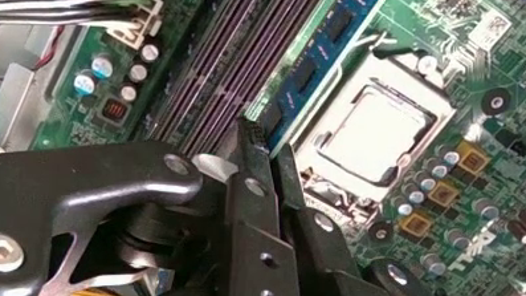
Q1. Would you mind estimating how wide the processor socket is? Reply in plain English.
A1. The real-world width of the processor socket is close to 54 mm.

